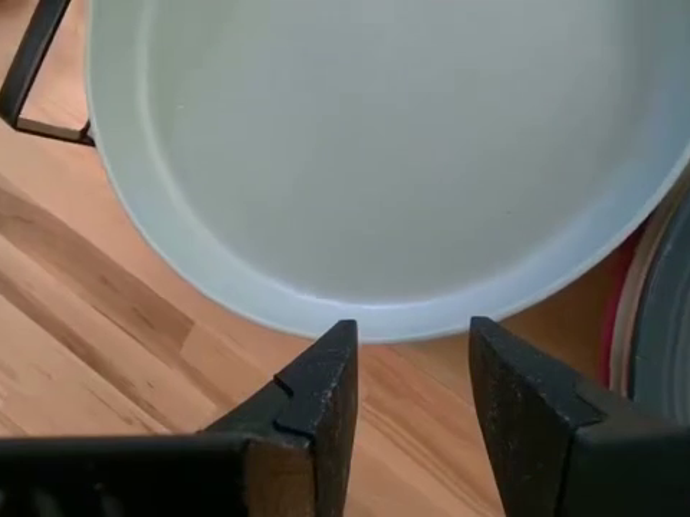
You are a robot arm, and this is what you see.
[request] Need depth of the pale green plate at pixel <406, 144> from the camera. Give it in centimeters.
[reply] About 15.0 cm.
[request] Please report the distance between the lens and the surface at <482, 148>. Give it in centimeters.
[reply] I'd estimate 14.2 cm.
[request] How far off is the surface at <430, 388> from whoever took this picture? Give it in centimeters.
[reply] About 31.5 cm.
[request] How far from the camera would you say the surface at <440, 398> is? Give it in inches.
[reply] Somewhere near 12.3 in.
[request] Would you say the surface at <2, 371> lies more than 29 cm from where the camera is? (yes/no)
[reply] yes
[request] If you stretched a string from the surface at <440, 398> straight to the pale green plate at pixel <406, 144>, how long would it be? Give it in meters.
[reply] ~0.216 m
